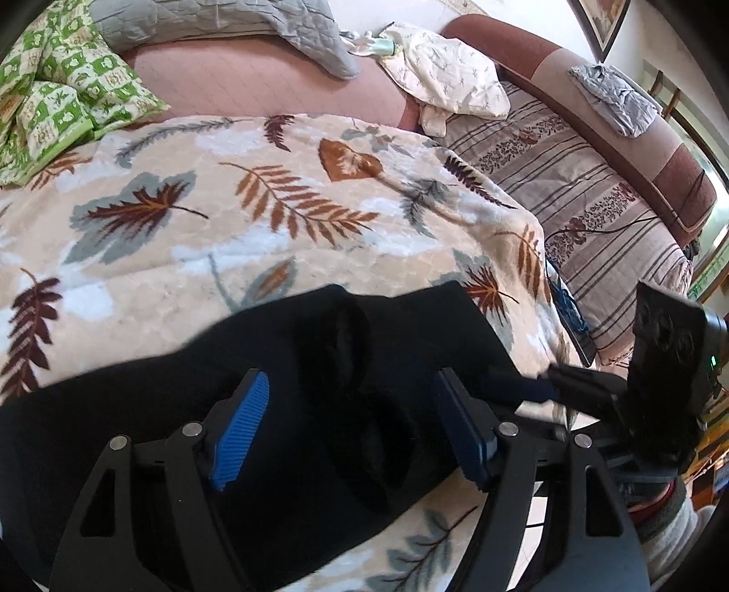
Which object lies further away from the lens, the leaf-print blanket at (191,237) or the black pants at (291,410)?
leaf-print blanket

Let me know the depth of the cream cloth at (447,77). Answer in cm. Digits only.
51.6

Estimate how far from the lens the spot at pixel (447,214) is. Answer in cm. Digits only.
39.3

